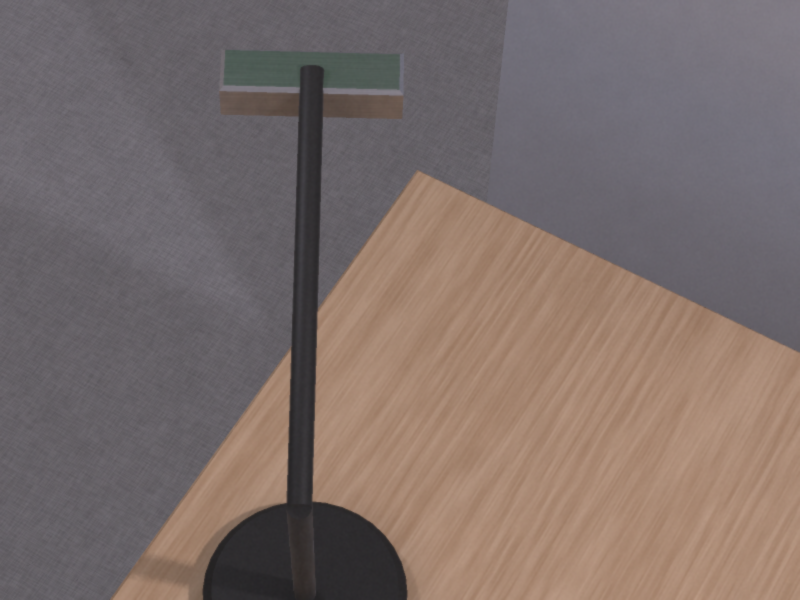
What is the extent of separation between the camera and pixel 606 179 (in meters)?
1.570

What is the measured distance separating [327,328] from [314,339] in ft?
0.978

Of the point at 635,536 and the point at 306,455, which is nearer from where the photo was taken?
the point at 306,455

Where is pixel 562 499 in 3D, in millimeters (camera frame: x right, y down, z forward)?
(94, 115, 1297)

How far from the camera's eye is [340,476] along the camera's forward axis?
130.1 cm

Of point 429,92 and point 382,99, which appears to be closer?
point 382,99

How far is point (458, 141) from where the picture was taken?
8.571 feet

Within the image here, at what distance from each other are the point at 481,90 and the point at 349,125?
164mm

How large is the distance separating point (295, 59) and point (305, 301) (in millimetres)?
128

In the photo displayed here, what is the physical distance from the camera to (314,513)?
126.7cm

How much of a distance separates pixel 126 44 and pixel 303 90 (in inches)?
63.66

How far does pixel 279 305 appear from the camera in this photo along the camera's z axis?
2480 mm

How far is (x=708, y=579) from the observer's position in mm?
1272

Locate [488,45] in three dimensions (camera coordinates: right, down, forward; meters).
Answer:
(0.106, -0.304, 2.693)

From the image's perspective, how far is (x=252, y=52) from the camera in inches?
43.66

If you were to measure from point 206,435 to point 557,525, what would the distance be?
1139 millimetres

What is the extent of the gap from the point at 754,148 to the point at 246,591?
464 millimetres

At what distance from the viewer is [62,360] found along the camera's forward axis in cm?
243.3

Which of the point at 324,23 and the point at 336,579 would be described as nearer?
the point at 336,579

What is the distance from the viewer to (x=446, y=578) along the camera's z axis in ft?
4.157

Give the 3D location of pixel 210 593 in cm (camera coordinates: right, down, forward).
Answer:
(-10.4, 16.1, 123.8)

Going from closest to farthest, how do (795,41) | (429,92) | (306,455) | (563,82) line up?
(306,455) < (795,41) < (563,82) < (429,92)

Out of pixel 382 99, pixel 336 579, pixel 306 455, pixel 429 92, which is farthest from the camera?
pixel 429 92
